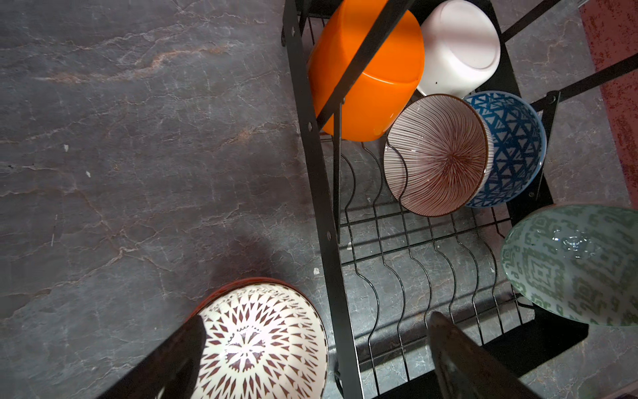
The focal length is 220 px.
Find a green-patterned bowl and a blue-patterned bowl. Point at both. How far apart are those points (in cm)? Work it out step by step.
Green-patterned bowl: at (570, 250), depth ≈ 24.0 cm
Blue-patterned bowl: at (510, 117), depth ≈ 22.6 cm
Offset across the image ≈ 15.0 cm
Depth offset = 24.0 - 22.6 = 1.4 cm
Total distance = √(offset across the image² + depth offset²) = √(15.0² + 1.4²) = 15.1 cm
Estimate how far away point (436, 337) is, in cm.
8.9
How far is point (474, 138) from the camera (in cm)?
21.9
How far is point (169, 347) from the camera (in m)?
0.08
